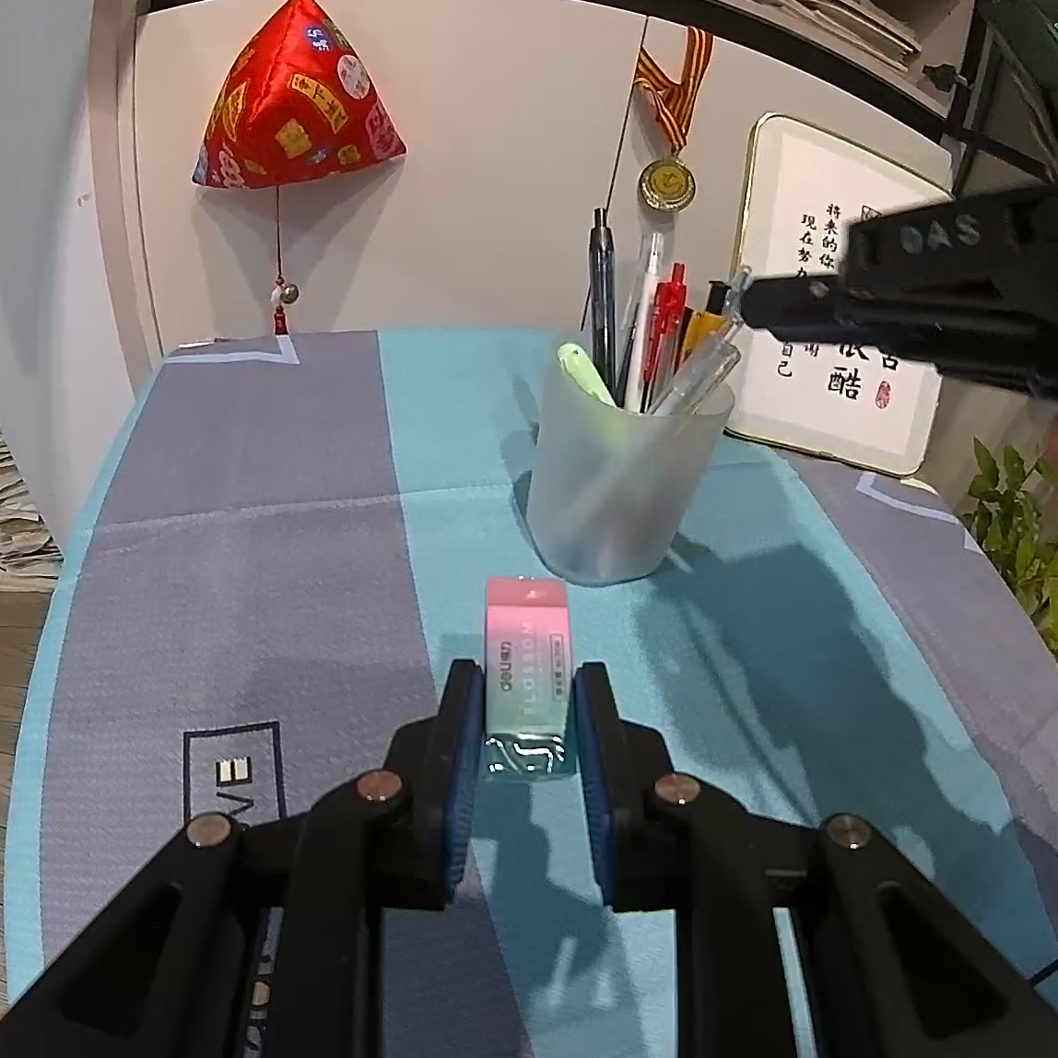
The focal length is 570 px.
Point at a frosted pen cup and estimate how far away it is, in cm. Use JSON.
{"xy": [616, 477], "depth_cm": 21.2}
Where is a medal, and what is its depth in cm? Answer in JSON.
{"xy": [667, 186], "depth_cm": 52.8}
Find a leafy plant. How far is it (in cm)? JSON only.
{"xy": [1005, 519], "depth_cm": 47.0}
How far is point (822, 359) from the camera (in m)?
0.34
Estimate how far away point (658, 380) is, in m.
0.23
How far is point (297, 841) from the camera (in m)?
0.07
